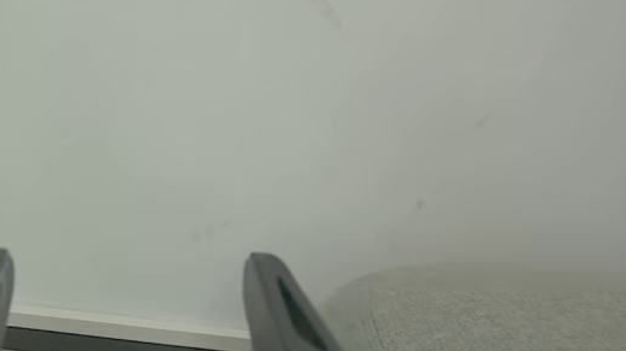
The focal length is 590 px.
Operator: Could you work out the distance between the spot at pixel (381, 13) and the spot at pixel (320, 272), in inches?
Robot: roughly 10.4 in
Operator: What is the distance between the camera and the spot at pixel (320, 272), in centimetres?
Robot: roughly 64.8 cm
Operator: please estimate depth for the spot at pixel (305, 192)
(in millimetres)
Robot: roughly 603 mm
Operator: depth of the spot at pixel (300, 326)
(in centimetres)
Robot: roughly 9.7 cm
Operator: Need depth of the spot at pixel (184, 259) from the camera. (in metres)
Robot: roughly 0.615 m
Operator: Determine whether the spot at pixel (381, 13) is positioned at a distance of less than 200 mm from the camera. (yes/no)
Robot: no
